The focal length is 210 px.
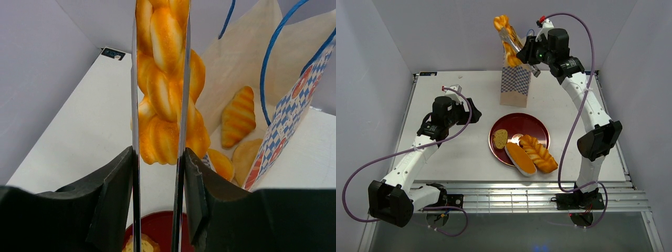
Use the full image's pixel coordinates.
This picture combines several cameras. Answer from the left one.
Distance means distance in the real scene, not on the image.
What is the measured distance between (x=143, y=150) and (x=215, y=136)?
0.37 m

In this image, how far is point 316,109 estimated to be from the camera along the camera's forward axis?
0.47 meters

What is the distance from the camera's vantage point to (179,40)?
0.470 ft

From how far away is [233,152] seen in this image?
477 mm

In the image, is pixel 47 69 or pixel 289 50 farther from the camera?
pixel 47 69

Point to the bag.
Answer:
[294,105]

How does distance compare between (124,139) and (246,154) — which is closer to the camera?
(246,154)

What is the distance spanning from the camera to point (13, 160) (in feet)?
2.35

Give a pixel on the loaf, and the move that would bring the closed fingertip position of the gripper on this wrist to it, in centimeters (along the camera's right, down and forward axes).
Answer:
[165,89], offset (0.5, -4.5, -0.3)

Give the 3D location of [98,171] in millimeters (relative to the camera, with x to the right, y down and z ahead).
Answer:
(-33, 20, 99)

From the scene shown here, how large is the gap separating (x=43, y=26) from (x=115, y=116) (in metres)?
0.37

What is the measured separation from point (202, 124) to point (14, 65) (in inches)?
27.58

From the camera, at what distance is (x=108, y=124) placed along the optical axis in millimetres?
643

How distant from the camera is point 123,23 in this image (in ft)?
1.93

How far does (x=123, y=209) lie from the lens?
4.15 inches

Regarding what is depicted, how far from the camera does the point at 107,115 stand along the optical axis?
0.66 m

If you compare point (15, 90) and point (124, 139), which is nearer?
point (124, 139)

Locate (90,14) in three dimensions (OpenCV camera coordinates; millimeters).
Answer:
(-239, -356, 631)

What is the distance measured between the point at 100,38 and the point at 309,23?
26.34 inches
